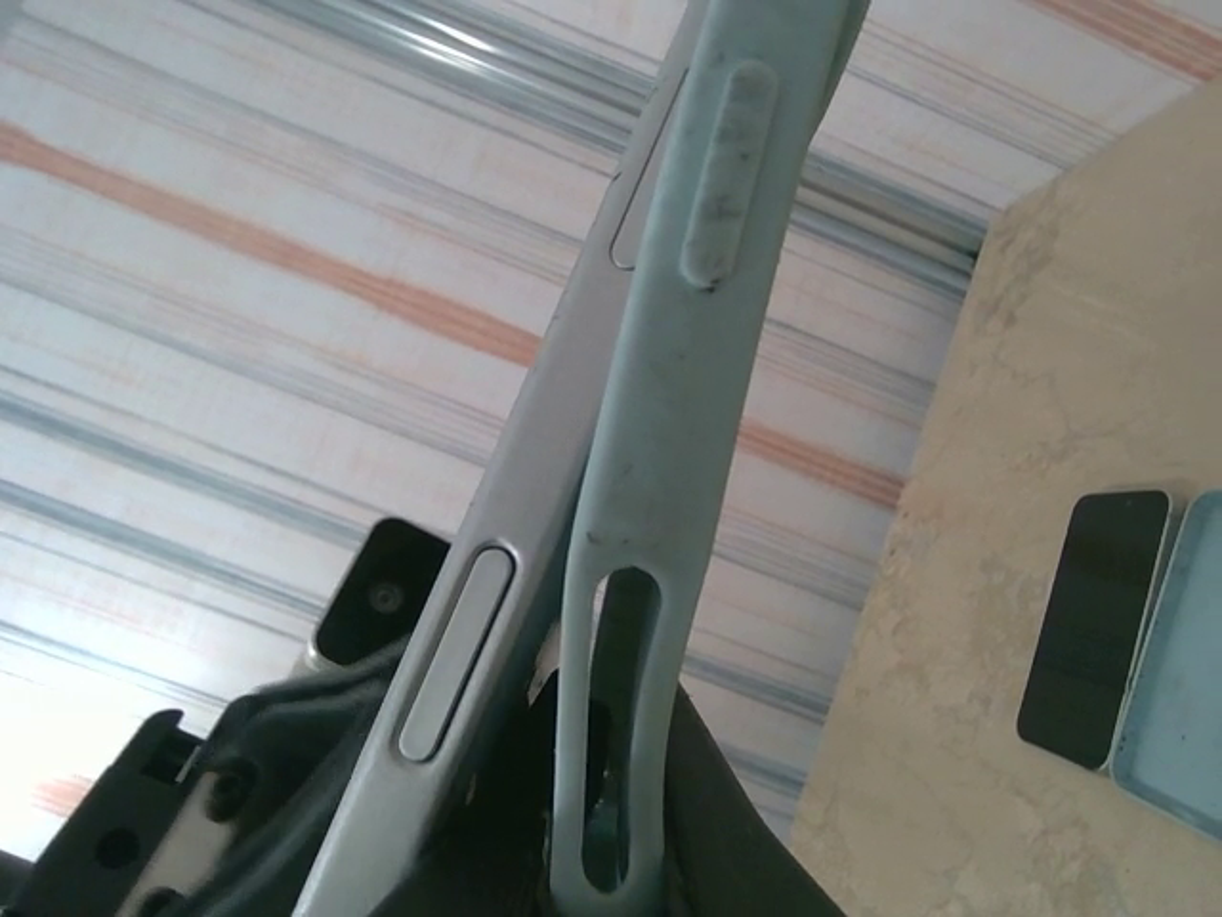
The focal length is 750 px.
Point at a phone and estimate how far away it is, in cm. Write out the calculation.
Position in the image: (1110, 568)
Opposite edges: (1058, 756), (1130, 492)
Size in the image = sqrt((1130 - 1058)^2 + (756 - 492)^2) = 274 px
Physical size: about 14.5 cm
Depth = focal length * physical size / size in the image = 750 * 14.5 / 274 = 39.7 cm
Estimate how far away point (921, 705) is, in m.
0.534
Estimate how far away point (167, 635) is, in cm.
67.9
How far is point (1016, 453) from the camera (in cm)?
53.4
